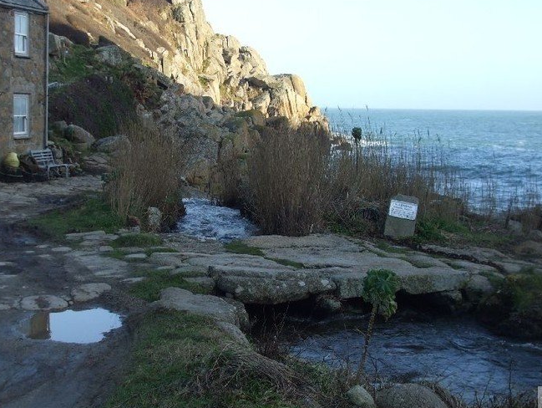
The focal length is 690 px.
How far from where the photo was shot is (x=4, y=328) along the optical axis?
21.8ft

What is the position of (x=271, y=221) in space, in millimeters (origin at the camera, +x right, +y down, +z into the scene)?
(10, 327, 12730)

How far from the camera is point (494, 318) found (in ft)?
31.1

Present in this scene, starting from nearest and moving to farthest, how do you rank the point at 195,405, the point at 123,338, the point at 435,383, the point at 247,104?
the point at 195,405 < the point at 435,383 < the point at 123,338 < the point at 247,104

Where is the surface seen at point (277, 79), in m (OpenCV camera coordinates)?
(0.50, -9.56, 52.42)

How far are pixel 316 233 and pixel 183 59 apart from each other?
126ft

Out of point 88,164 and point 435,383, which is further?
point 88,164

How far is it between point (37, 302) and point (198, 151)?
1210cm

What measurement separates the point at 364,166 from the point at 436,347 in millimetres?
6076

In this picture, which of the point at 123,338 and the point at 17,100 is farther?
the point at 17,100

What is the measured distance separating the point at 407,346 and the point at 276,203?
4.86 metres

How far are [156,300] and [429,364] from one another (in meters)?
3.07

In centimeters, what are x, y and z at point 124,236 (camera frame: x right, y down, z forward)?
(-230, 50, 1075)

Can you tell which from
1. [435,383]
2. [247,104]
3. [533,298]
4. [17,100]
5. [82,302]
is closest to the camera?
[435,383]

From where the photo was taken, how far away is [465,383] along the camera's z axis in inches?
287

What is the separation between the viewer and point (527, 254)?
1296 centimetres

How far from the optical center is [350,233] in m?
12.8

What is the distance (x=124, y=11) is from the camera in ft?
153

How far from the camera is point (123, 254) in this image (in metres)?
9.80

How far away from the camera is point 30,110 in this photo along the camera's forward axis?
19.7 meters

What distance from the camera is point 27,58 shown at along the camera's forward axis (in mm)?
19366

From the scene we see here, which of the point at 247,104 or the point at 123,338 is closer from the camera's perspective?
the point at 123,338

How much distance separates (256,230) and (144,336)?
23.2 feet
